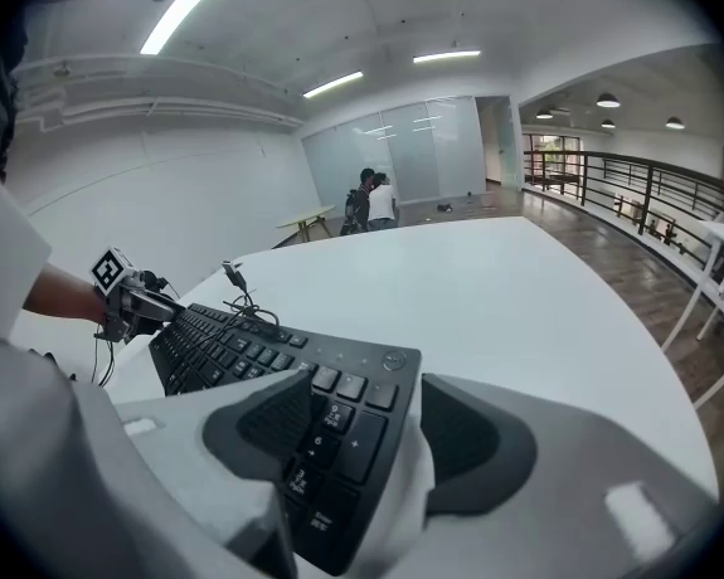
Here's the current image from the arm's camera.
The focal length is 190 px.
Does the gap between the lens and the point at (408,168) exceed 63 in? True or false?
True

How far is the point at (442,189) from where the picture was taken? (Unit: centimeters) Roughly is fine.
384 cm or so.

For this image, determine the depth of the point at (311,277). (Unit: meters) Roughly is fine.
It's about 0.32 m away.

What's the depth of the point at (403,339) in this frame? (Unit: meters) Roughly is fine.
Depth: 0.17 m.

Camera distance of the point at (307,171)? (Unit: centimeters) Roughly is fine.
I'd say 426 cm.

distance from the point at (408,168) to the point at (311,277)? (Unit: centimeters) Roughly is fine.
450 cm or so.

